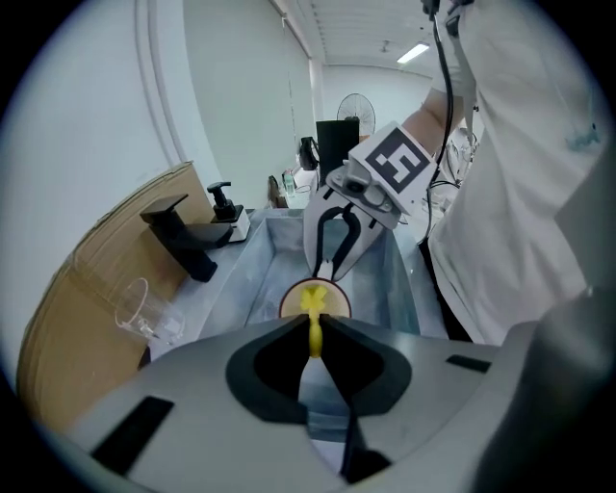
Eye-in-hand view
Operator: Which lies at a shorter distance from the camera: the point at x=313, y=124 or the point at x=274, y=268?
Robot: The point at x=274, y=268.
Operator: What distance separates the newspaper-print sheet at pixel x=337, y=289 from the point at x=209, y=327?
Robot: I don't see a newspaper-print sheet.
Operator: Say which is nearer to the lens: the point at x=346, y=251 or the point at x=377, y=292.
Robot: The point at x=346, y=251.
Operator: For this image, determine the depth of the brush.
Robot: Approximately 10.0 cm.
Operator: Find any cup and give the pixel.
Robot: x=288, y=304
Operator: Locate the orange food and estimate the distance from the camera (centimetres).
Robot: I can't see the orange food here.
